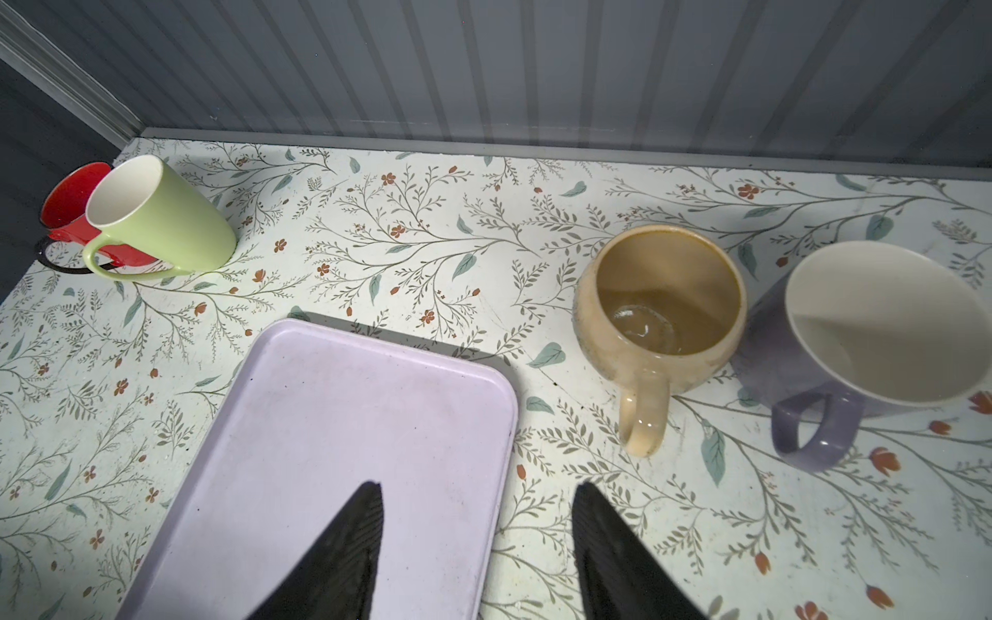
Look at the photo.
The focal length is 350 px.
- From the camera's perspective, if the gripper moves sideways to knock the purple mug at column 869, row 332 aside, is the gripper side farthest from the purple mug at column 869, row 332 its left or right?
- Left
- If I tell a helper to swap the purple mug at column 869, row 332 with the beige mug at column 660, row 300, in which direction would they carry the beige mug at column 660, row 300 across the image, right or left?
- Right
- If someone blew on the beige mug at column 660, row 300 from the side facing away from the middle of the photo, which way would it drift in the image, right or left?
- Left
